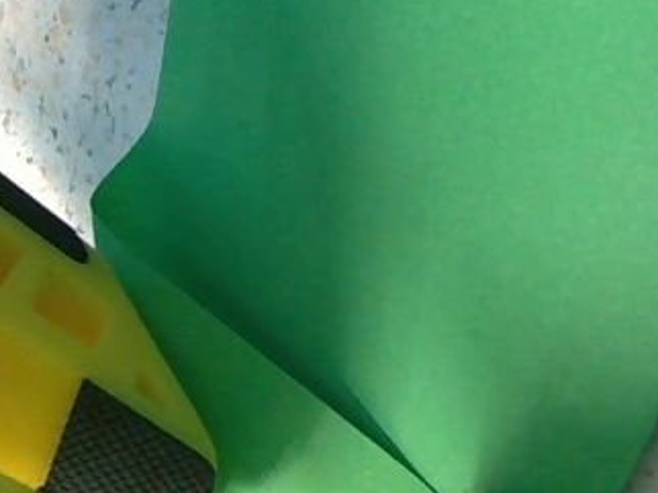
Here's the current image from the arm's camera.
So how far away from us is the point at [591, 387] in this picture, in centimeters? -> approx. 8.0 centimeters
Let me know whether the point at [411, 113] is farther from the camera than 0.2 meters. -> no
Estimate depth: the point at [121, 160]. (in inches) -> approx. 5.5 inches
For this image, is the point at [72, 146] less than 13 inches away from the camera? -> yes
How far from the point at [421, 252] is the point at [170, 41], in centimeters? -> approx. 5.8 centimeters
